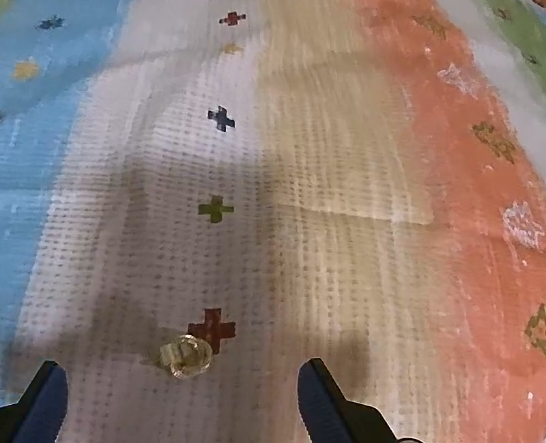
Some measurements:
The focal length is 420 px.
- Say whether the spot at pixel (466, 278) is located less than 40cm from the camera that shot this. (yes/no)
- yes
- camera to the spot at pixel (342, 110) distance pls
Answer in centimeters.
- 25.0cm
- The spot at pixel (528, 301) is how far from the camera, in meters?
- 0.204m
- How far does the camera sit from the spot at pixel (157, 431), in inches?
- 5.5in
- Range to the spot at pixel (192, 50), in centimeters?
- 25.7cm
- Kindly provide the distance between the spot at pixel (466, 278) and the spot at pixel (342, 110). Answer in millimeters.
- 121mm
